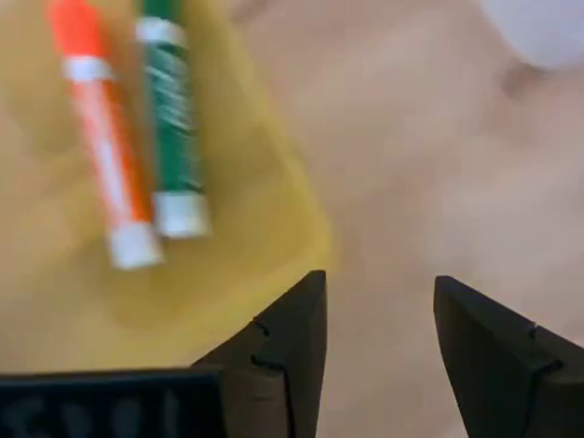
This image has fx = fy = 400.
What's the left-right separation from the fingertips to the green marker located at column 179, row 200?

7.8 centimetres to the left

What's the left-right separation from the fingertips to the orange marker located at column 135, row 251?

9.3 centimetres to the left

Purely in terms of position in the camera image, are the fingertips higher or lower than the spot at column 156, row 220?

Lower

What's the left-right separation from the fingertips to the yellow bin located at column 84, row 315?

13.2 centimetres to the left

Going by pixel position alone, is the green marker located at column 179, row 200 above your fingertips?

Yes

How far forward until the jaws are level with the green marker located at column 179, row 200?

Around 5.5 centimetres

